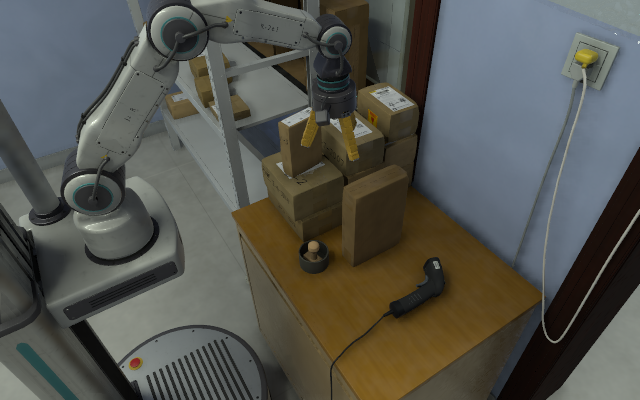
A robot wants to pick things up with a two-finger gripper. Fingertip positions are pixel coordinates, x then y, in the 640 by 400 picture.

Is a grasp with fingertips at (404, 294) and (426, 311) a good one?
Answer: Yes

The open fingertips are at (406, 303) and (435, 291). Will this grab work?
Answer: No

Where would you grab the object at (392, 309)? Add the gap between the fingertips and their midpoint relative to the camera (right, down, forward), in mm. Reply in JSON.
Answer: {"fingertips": [[407, 288], [436, 307]], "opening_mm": 88, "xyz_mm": [264, 253, 1143]}

